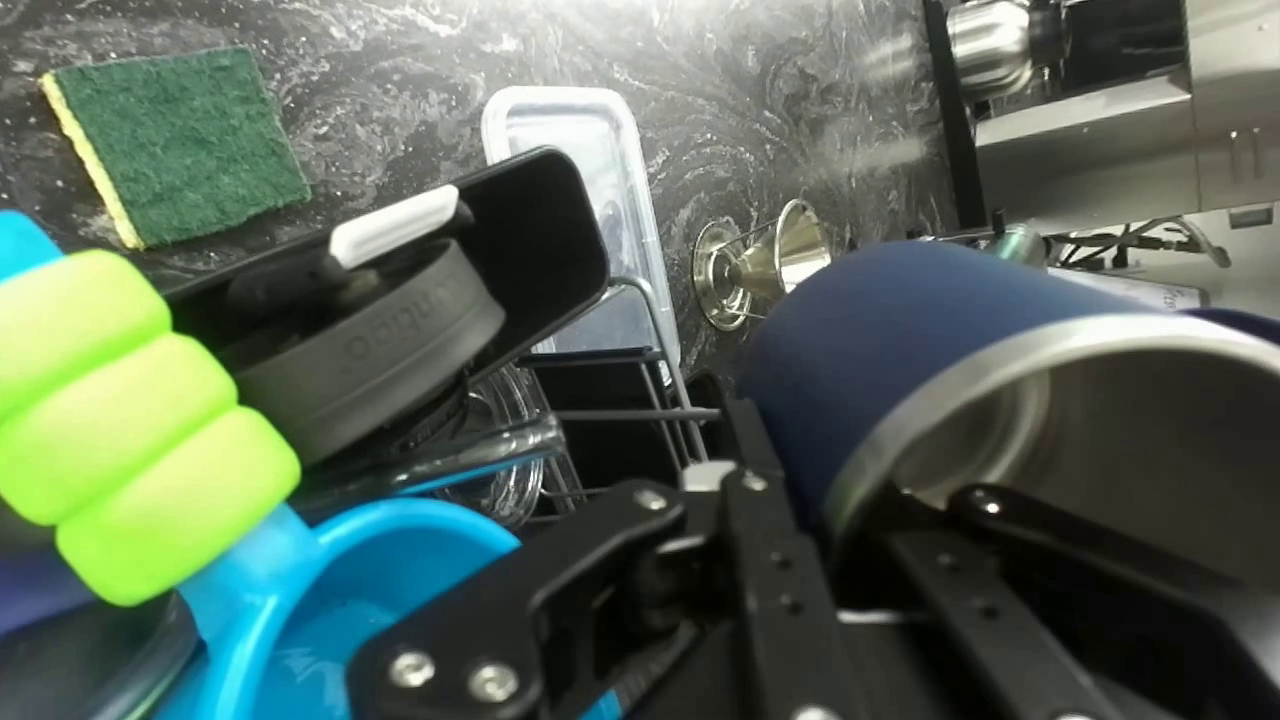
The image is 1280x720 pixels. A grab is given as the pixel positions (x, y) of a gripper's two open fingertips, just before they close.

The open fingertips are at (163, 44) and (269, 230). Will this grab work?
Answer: Yes

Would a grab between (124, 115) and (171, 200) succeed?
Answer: No

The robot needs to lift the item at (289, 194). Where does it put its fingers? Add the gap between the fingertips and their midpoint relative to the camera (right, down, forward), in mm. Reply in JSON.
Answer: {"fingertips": [[132, 50], [234, 242]], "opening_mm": 86, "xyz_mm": [-199, -93, 323]}

